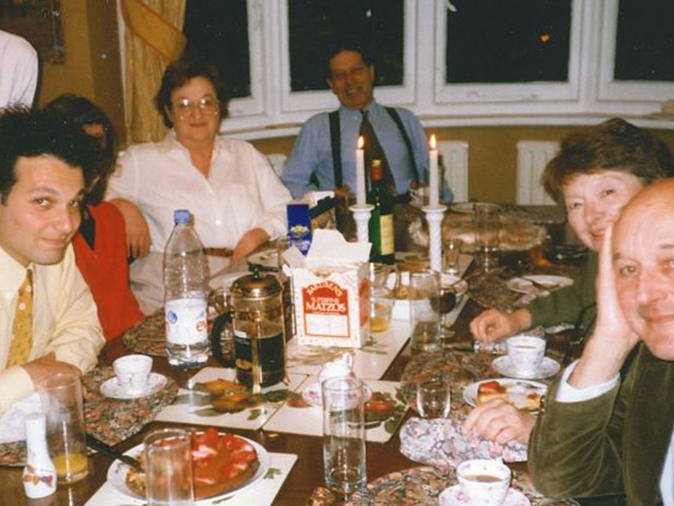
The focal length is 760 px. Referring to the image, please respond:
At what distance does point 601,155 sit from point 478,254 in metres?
0.82

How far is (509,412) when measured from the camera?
1439 millimetres

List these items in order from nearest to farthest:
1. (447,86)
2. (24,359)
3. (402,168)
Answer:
(24,359), (402,168), (447,86)

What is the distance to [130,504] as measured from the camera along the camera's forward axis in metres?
1.17

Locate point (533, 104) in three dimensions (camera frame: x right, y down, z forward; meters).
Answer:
(1.33, -1.01, 5.18)

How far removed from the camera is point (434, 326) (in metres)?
1.91

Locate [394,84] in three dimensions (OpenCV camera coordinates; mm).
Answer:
(406, -1197, 5367)

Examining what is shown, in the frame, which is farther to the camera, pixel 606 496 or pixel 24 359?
pixel 24 359

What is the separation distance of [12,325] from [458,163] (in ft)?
12.8

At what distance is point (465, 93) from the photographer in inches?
208

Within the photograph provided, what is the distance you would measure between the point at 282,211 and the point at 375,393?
1876 mm

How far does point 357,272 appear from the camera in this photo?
188 cm

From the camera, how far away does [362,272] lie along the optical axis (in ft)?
6.25

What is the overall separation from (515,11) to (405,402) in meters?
4.28

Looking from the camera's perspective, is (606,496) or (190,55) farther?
(190,55)

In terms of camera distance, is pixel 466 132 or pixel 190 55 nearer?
pixel 190 55

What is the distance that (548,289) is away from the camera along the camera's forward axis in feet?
7.52

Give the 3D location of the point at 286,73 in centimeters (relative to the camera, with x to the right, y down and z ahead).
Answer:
(-35, -123, 517)

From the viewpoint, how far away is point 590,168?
1.93 metres

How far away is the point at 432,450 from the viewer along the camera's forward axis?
1.38m

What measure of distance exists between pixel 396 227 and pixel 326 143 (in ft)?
4.73

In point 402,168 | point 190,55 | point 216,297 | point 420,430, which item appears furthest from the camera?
point 402,168

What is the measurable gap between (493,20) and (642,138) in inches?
141
